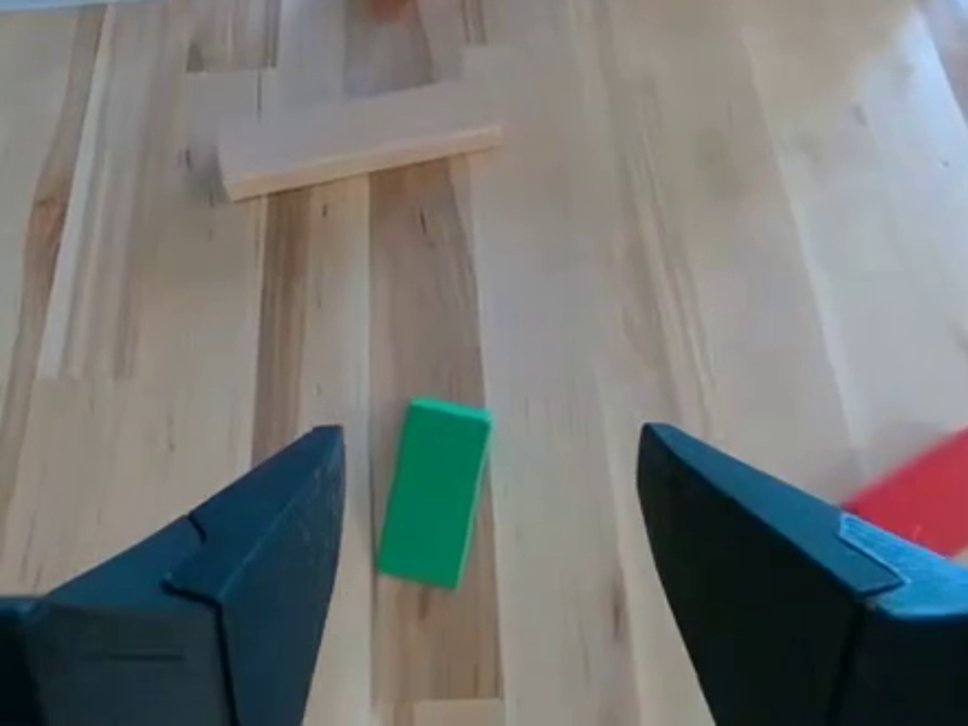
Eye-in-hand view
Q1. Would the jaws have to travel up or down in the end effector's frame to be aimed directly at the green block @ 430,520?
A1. down

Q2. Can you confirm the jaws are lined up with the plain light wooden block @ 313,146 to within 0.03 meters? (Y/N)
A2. N

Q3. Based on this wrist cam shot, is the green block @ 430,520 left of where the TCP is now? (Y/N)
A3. Y

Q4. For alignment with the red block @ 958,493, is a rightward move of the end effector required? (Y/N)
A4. Y

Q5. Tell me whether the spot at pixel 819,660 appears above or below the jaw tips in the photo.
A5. below

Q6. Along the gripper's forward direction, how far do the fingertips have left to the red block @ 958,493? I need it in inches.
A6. 4.5

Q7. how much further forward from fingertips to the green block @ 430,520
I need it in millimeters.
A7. 114

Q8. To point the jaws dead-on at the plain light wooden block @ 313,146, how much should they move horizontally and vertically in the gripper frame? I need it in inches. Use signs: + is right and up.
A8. -2.4, 0.9

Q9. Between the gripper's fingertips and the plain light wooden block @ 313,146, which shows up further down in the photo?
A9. the gripper's fingertips

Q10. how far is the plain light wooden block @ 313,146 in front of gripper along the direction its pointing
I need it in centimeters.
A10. 22.0

